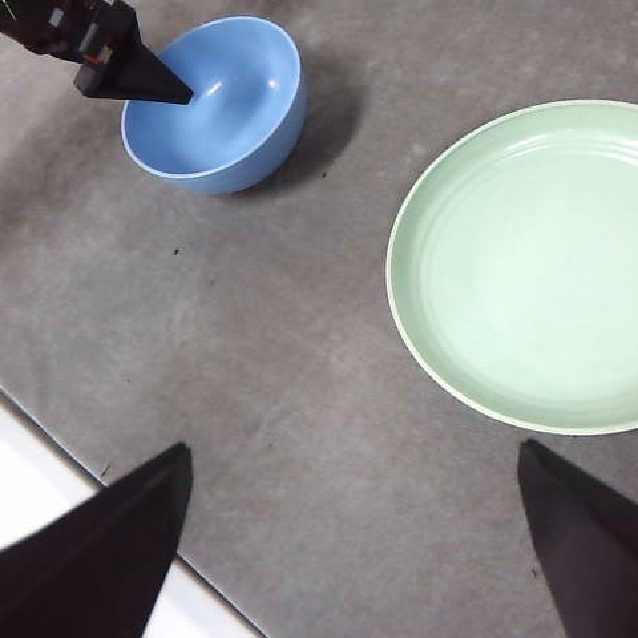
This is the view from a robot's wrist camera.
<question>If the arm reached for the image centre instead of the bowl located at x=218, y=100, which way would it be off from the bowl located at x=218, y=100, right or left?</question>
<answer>right</answer>
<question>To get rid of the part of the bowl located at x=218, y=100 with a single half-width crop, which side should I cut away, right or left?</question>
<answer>left</answer>
